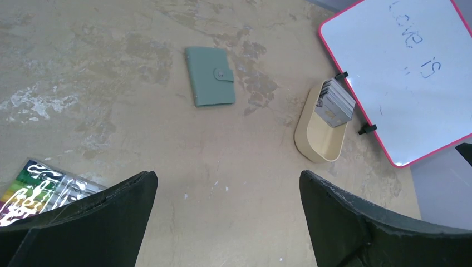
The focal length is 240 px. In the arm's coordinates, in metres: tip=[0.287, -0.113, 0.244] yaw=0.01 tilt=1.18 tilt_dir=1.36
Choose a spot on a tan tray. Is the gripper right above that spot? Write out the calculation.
Tan tray: pixel (318, 138)
Spot straight below the gripper: (153, 193)
Gap right in the image ≈ 0.340 m
Gap up in the image ≈ 0.132 m
Image right, in the arm's axes = (cos(yaw), sin(yaw)) = (cos(0.01), sin(0.01)) = (1.000, 0.010)
Image up, in the arm's axes = (-sin(yaw), cos(yaw)) = (-0.010, 1.000)
Move = gap right × image right + gap up × image up = 0.340 × (1.000, 0.010) + 0.132 × (-0.010, 1.000) = (0.339, 0.135) m
Target = tip + move = (0.287, -0.113) + (0.339, 0.135) = (0.626, 0.022) m
Distance to move = √(0.339² + 0.135²) = 0.365 m
Lined up (within 0.02 m)? 0.365 ≥ 0.02, so no
